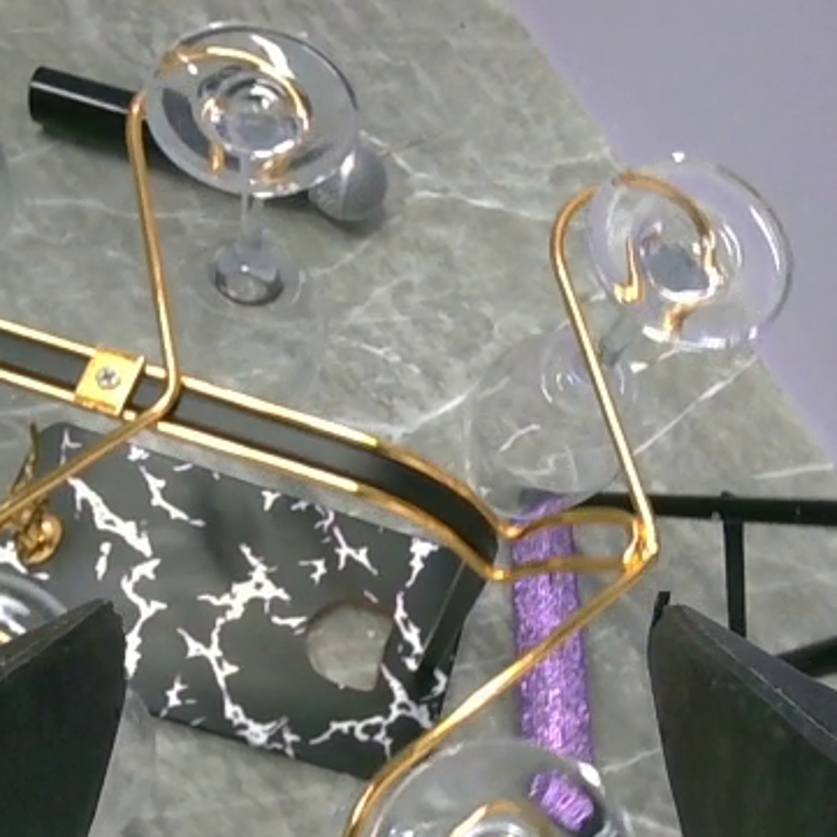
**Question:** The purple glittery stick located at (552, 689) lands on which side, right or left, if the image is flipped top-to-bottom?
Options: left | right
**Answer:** right

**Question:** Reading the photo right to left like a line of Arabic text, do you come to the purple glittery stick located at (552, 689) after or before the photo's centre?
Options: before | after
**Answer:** before

